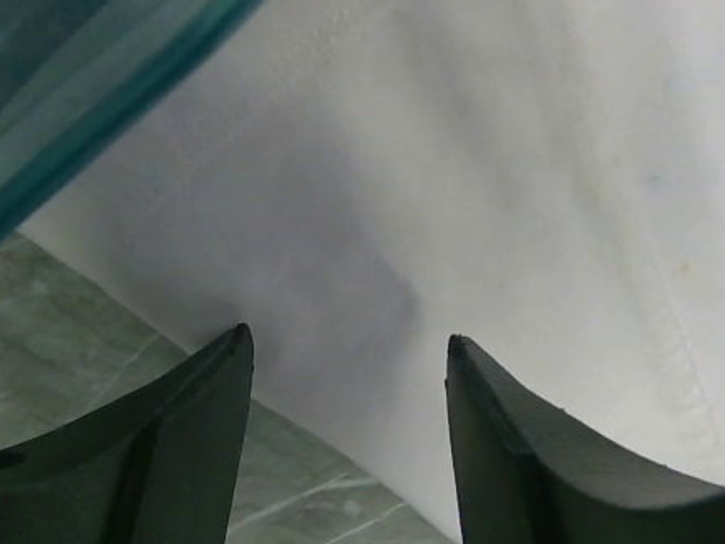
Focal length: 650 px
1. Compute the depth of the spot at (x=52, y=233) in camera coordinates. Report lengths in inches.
Estimated at 5.3 inches.
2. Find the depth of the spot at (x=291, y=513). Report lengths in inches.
Roughly 8.1 inches.
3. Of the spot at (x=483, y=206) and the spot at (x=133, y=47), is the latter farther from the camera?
No.
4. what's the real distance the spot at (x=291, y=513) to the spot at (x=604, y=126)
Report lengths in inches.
Best guess: 5.9 inches.
